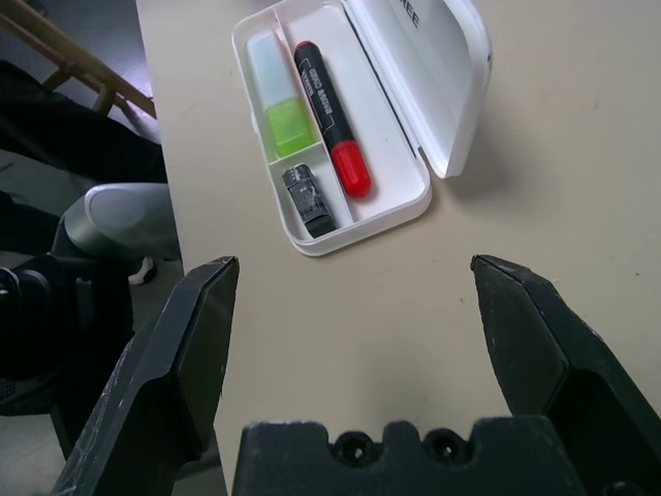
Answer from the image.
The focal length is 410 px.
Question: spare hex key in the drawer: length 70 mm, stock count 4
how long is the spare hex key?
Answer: 70 mm

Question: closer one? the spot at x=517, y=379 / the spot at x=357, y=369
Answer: spot at x=517, y=379

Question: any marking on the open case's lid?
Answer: Yes, there's dark lettering on it, with "EE" visible at the end.

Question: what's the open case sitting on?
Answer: a beige tabletop

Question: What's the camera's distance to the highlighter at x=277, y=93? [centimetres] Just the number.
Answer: 27.2

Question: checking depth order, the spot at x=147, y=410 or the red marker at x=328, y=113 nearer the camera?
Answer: spot at x=147, y=410

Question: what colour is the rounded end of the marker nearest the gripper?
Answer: red

